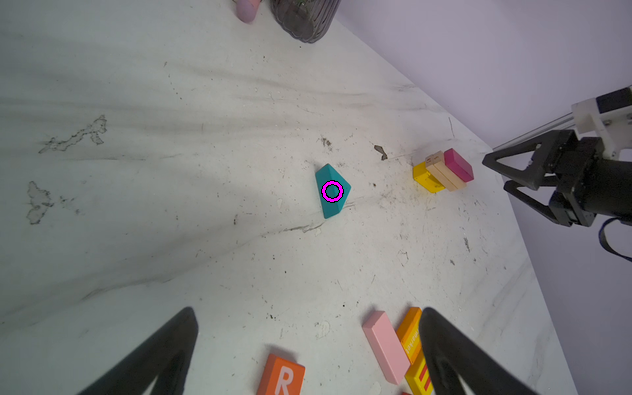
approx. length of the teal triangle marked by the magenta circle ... 6cm.
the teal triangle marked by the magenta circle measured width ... 4cm.
